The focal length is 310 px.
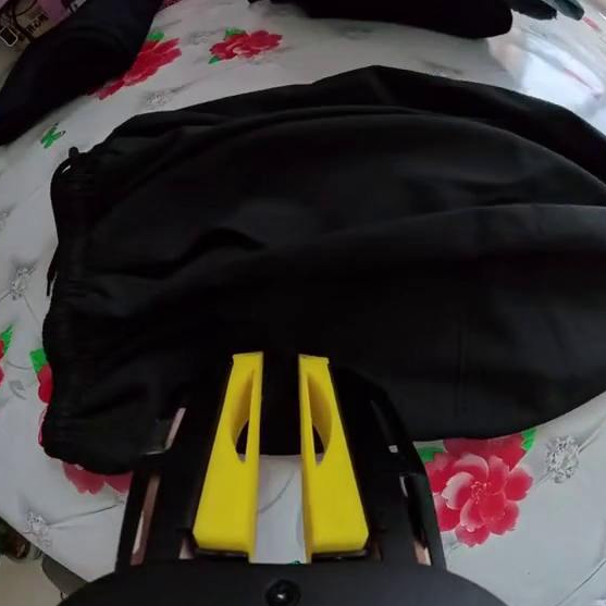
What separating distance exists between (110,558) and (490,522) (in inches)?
10.77

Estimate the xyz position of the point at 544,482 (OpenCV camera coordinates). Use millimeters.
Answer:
(173, 116, 149)

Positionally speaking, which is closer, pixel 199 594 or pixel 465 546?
pixel 199 594

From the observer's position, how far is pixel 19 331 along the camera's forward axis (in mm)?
211

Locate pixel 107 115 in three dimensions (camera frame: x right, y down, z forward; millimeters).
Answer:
(-222, -231, 283)

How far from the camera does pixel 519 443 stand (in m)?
0.160

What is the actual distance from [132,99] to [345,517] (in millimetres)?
424

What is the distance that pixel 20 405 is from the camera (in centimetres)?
18.6

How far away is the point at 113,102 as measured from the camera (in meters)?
0.290

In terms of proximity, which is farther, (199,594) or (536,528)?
(536,528)

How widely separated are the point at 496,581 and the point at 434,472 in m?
0.107

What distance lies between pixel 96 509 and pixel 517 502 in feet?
0.985

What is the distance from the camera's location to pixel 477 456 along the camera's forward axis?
16.0 centimetres

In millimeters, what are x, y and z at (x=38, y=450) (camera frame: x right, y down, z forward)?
(-218, 111, 171)

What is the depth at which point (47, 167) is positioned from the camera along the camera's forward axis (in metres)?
0.274

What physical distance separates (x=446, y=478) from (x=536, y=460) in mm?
73

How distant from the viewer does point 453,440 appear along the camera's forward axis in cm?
16.5

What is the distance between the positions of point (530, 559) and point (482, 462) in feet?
0.314

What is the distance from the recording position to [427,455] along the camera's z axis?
6.39 inches

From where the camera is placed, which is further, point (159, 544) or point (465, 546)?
point (465, 546)

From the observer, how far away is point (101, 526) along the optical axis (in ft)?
0.493
